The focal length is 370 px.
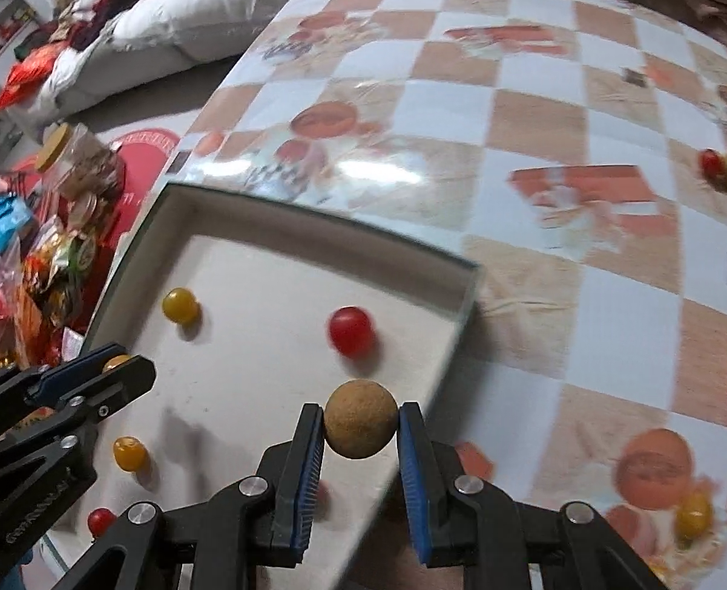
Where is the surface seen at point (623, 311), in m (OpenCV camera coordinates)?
(0.133, 0.006, 0.156)

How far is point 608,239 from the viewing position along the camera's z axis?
0.171 metres

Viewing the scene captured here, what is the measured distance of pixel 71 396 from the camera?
11.6cm

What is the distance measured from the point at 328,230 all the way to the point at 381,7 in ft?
0.948

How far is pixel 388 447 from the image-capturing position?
0.530 ft

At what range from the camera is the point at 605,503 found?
12.8cm

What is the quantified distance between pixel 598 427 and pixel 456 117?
202 mm

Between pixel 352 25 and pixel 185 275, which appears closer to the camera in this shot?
pixel 185 275

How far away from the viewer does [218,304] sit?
0.213 metres

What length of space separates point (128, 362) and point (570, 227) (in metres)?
0.234

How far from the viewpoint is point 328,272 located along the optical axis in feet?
0.662

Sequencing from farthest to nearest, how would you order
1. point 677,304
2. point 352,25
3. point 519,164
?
point 352,25
point 519,164
point 677,304

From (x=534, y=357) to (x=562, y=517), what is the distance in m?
0.112

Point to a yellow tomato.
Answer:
[693,515]

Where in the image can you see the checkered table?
(549, 61)

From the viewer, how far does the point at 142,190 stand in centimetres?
59.3

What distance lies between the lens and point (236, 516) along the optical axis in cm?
6.0

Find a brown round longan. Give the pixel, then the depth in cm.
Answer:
[360,419], 10.8 cm

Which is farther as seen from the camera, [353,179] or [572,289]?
[353,179]

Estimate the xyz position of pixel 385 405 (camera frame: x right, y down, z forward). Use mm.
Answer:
(7, 34, 111)
